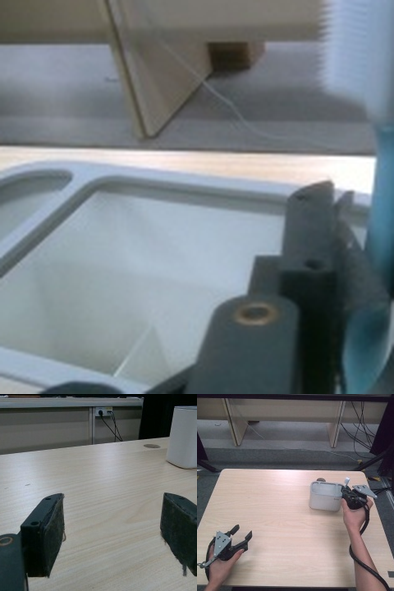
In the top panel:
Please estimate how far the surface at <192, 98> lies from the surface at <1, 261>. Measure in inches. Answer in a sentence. In the real scene, the surface at <192, 98> and the surface at <1, 261> are separated by 77.9 in, point to point.
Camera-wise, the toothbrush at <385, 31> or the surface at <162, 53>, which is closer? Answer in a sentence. The nearer to the camera, of the toothbrush at <385, 31> and the surface at <162, 53>, is the toothbrush at <385, 31>.
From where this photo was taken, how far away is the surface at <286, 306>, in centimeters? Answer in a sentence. The distance from the camera to the surface at <286, 306> is 7.0 cm.
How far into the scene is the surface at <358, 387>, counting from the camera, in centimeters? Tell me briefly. The depth of the surface at <358, 387> is 8.4 cm.
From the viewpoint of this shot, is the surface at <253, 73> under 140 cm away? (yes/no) No
